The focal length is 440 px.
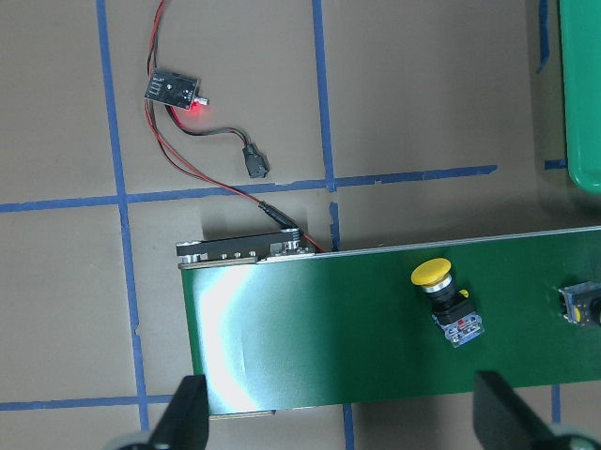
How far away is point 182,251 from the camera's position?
43.0 cm

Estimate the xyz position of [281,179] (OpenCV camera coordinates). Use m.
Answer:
(-0.025, -0.053, 0.491)

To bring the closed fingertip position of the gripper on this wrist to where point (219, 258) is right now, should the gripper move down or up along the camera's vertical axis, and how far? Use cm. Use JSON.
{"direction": "up", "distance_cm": 2.6}

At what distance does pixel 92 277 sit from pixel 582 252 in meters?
0.522

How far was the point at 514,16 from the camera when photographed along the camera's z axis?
0.471 meters

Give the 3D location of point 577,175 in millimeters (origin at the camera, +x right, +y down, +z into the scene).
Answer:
(289, -54, 457)

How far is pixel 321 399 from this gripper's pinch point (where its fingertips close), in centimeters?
29.5

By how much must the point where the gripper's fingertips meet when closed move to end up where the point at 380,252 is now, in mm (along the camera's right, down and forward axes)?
(63, -32, 262)

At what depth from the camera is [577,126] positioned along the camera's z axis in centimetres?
45.6

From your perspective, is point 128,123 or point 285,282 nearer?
point 285,282

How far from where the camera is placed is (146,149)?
0.493 metres

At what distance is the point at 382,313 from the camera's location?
0.426 m

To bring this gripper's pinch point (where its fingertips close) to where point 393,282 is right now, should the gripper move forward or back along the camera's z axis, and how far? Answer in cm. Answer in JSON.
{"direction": "forward", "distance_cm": 26.4}

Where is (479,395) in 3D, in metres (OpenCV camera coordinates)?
(0.057, 0.054, 0.140)

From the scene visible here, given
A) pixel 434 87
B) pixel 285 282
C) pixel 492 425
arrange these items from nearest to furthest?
pixel 492 425, pixel 285 282, pixel 434 87

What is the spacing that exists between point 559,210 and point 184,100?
1.415 feet

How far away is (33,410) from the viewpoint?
52.1cm

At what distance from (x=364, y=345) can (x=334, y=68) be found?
0.297 metres

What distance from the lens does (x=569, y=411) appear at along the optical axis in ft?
1.638

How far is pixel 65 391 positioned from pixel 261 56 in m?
0.454

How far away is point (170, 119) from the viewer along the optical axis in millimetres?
490

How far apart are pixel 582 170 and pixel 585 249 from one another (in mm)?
98

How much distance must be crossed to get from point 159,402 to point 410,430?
0.975ft

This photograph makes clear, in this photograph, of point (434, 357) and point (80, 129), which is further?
point (80, 129)

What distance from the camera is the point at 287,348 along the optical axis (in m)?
0.431

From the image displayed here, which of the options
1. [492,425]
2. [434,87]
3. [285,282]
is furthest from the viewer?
[434,87]

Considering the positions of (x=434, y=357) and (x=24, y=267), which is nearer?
(x=434, y=357)
